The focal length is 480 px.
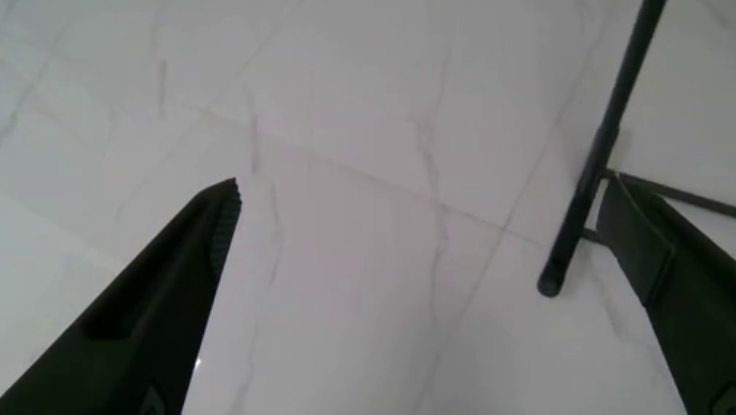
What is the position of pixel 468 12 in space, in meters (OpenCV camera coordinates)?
(0.269, -0.520, 1.247)

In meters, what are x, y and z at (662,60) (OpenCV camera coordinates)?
(0.675, -0.336, 1.049)

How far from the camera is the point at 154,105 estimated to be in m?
1.24

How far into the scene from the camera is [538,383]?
2.519ft

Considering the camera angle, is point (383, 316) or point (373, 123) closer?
point (383, 316)

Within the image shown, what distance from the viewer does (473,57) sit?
1.16 metres

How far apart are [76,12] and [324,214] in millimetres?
1182

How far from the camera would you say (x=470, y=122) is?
1.06m

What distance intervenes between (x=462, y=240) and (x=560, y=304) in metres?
0.21

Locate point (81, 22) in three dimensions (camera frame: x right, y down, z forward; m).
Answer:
(-0.896, -0.579, 1.492)

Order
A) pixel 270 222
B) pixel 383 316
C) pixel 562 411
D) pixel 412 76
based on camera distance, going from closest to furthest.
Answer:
pixel 562 411 → pixel 383 316 → pixel 270 222 → pixel 412 76

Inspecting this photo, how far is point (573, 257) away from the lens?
0.86m

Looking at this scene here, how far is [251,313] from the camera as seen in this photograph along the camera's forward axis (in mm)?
908

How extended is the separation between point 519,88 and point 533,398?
67.7 centimetres

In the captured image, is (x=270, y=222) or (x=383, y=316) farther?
(x=270, y=222)

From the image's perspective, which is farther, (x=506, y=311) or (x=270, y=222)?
(x=270, y=222)

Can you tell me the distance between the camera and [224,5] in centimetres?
143.3

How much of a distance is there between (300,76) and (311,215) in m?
0.42

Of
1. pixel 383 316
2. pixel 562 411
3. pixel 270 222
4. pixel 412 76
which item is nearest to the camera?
pixel 562 411

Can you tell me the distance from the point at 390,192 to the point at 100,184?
691 mm

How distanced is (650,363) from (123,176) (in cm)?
115.3

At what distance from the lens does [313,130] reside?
111.9 cm

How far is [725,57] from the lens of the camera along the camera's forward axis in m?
1.02
